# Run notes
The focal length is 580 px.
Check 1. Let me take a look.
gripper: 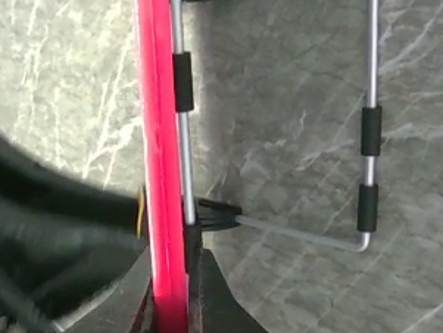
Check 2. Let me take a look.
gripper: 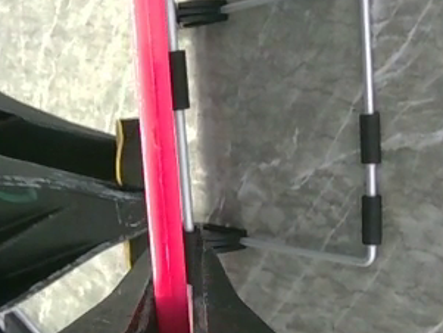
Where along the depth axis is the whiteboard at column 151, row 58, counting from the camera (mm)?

Approx. 97 millimeters

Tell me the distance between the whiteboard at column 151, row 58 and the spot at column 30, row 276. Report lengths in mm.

Approx. 151 millimeters

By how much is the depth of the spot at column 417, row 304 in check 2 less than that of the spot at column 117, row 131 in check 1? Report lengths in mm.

185 millimeters

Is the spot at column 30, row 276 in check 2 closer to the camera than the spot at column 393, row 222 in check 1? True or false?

True

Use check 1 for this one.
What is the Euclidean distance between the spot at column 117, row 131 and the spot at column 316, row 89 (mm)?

Approx. 207 millimeters

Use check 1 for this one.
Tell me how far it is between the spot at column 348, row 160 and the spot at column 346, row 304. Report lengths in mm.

Approx. 89 millimeters

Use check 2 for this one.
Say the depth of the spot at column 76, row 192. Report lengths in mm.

Approx. 207 millimeters

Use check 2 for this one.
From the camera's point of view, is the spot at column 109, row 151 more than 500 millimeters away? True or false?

False

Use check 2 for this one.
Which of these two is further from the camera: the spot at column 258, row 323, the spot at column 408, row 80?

The spot at column 408, row 80

